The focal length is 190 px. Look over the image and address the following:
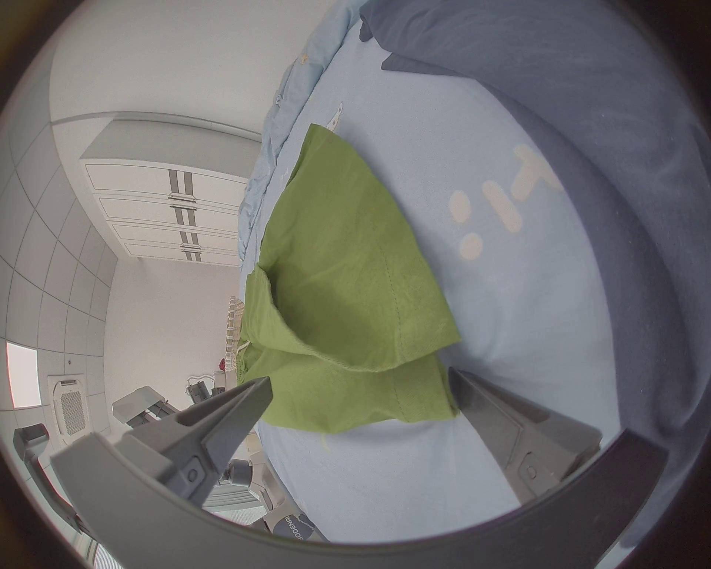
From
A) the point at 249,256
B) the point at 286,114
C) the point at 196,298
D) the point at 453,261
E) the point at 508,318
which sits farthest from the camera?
the point at 196,298

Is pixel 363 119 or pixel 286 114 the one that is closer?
pixel 363 119

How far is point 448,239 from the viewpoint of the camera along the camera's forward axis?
79mm

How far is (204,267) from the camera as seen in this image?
233.3 cm

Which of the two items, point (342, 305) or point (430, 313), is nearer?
point (430, 313)

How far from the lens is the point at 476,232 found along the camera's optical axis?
0.07m

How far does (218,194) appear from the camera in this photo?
1213mm

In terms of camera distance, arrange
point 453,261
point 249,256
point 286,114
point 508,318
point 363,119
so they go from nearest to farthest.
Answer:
point 508,318
point 453,261
point 363,119
point 286,114
point 249,256

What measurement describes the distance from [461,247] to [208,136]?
192.5 cm

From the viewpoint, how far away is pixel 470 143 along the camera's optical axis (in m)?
0.07

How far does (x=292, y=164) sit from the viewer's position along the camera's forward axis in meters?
0.35

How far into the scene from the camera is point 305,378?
0.14 metres

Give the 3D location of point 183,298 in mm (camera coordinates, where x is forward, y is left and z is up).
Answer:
(2256, 2527, -193)

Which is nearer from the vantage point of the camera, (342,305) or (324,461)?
(342,305)

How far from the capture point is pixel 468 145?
2.76 inches

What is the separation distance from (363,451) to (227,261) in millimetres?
2683

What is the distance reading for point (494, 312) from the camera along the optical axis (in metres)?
0.06

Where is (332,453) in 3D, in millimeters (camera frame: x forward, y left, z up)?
(140, 20, -153)

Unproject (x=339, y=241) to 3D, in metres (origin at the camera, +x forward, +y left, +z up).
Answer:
(0.127, 0.010, 0.029)

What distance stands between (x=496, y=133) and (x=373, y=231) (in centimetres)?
7.9

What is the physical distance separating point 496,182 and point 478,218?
1.7 centimetres

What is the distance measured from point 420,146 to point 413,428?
0.16 metres

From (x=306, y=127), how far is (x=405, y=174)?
356 mm
